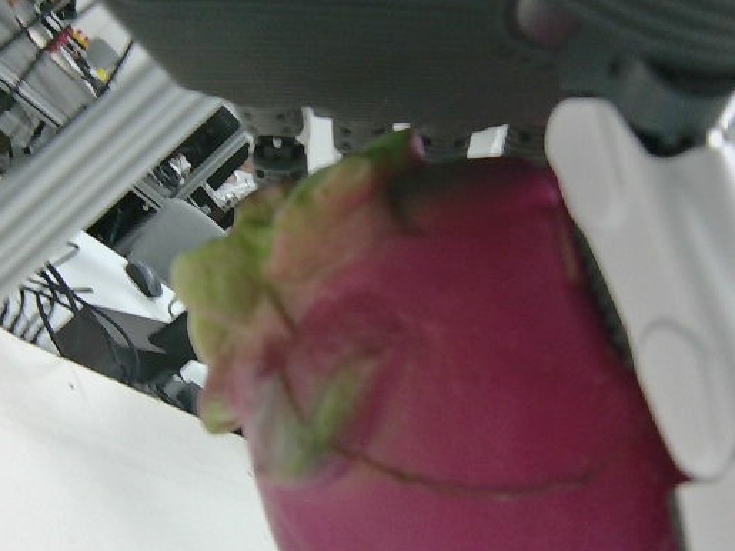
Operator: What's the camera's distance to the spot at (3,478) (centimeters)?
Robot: I'd say 46 cm.
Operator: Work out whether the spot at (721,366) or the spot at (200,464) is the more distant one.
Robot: The spot at (200,464) is further.
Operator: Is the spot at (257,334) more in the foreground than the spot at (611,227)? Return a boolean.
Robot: False
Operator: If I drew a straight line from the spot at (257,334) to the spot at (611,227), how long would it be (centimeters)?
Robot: My estimate is 6 cm.
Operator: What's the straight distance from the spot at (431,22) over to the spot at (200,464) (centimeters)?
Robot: roughly 74 cm
